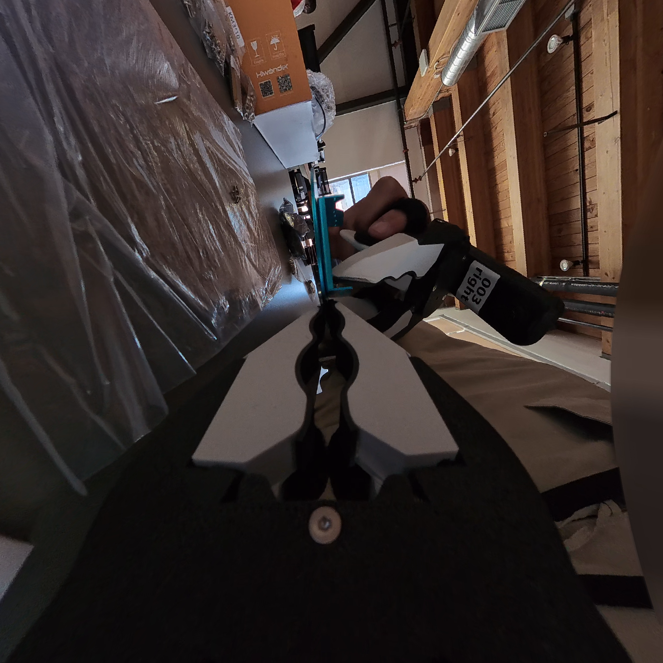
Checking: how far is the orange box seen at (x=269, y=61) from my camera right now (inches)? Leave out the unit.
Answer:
13.7
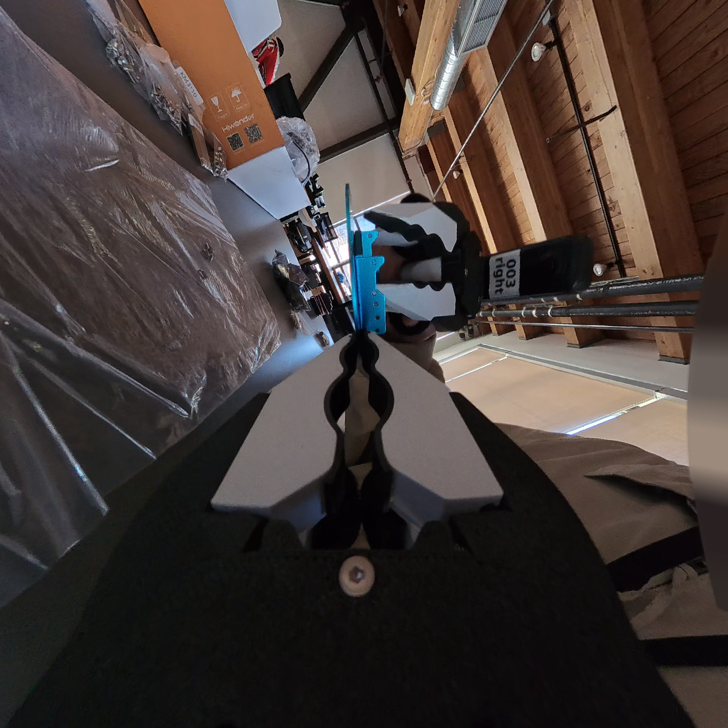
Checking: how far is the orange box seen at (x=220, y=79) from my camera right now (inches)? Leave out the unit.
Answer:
13.9
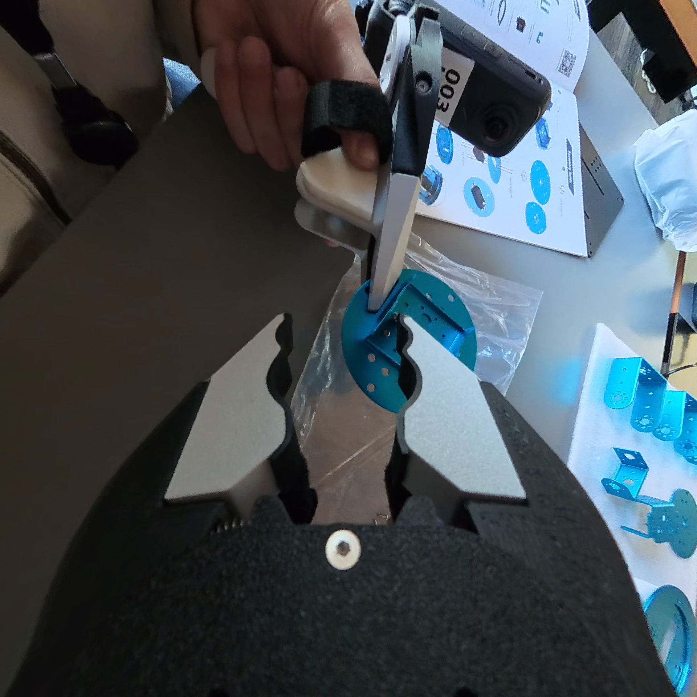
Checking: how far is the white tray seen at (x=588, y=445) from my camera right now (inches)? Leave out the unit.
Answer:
12.1
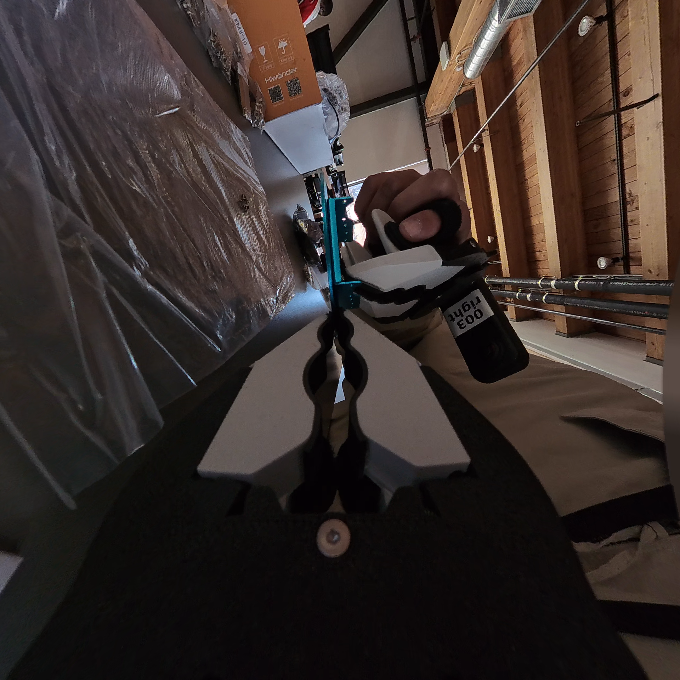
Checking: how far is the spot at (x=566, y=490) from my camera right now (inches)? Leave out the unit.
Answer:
8.7
